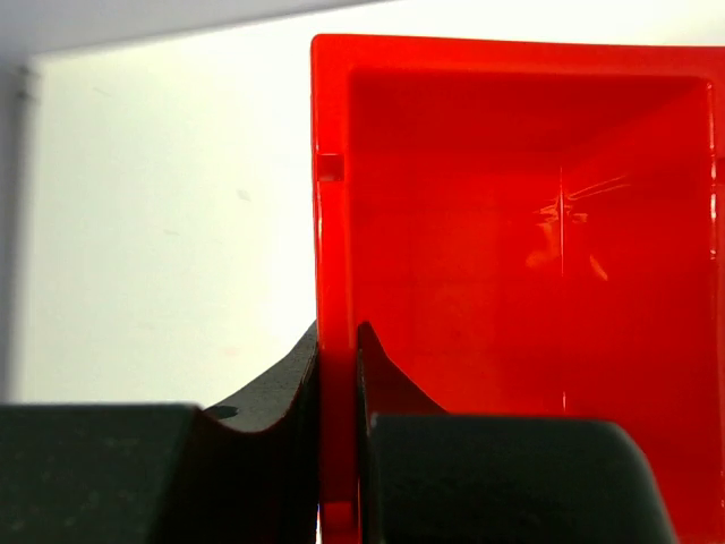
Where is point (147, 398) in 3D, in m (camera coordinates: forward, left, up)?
(0.411, 0.199, -0.115)

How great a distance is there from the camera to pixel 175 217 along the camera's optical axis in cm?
41.9

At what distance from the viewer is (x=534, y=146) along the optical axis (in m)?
0.182

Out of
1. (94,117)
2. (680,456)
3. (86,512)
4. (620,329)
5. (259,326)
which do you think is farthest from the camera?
(94,117)

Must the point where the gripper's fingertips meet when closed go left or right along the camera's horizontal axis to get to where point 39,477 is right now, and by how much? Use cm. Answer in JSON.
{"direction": "left", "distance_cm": 1.7}

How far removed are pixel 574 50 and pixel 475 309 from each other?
4.12 inches

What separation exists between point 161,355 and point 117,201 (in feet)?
0.527

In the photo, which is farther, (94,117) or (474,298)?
(94,117)

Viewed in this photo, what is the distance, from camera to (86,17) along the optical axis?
399 mm

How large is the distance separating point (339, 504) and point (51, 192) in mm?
524

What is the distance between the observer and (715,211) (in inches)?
5.32

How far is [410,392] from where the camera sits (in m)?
0.086

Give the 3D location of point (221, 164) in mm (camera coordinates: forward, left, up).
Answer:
(412, 130, 102)

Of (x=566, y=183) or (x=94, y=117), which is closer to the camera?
(x=566, y=183)

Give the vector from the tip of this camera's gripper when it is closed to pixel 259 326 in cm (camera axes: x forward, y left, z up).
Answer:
(23.9, 8.2, -2.8)

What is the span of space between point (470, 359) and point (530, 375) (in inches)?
1.10

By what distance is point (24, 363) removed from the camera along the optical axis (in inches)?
17.74

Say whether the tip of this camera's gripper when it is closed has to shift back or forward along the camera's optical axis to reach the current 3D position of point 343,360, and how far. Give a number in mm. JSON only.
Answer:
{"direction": "back", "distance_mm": 44}

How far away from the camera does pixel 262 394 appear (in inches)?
3.29

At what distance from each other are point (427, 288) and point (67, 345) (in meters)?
0.411

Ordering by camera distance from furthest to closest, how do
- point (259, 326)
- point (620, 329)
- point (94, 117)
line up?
1. point (94, 117)
2. point (259, 326)
3. point (620, 329)

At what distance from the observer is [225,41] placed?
421mm

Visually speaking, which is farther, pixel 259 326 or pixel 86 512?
pixel 259 326

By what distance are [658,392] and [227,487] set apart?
0.167 meters

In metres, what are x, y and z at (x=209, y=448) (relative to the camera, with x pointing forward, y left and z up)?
(0.035, 0.012, -0.014)

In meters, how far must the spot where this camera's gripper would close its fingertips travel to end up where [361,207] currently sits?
0.061

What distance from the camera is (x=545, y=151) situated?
7.41 inches
